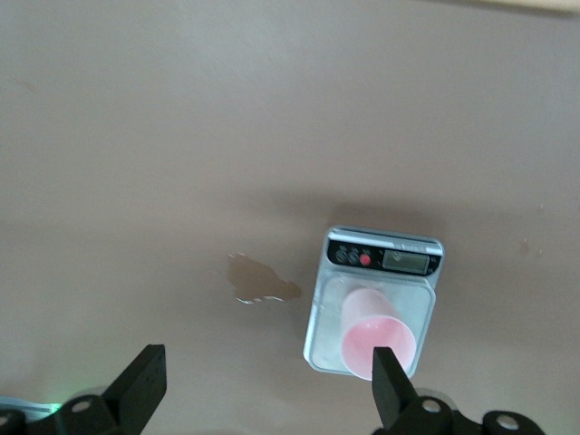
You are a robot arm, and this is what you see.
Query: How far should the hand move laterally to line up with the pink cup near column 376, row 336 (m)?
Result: right 0.093
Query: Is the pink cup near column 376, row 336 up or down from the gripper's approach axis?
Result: down
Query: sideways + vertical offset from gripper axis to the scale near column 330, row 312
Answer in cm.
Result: right 5.6, down 7.3
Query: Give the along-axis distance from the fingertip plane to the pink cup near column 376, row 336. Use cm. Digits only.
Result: 18.0
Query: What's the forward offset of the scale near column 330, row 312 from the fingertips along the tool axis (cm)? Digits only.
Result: 26.4
